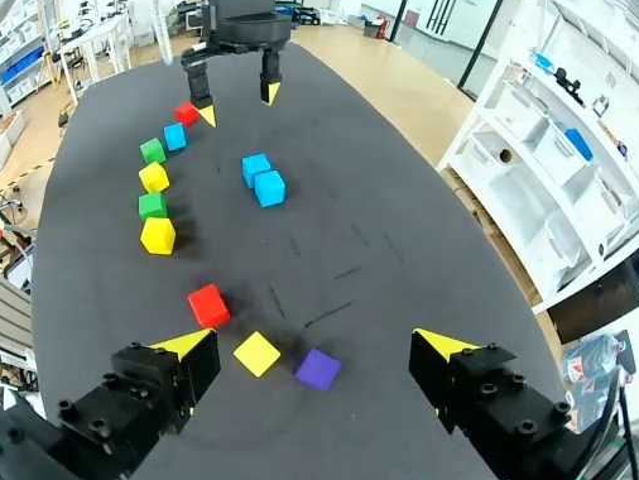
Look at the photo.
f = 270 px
does the camera sit more than 10cm from the purple cube located at [318, 366] yep
Report the point-to-point distance between the purple cube located at [318, 366] and point [346, 324]. Answer in cm. 6.8
What is the depth value of point [395, 176] in cm? 40.6
Tell me the distance from the viewpoint to point [346, 324]. Answer in cm. 27.2
How far is point [278, 80] from where the picture was taken in cm? 32.2
Is the gap between the camera and point [246, 420] smaller than 10cm? nope
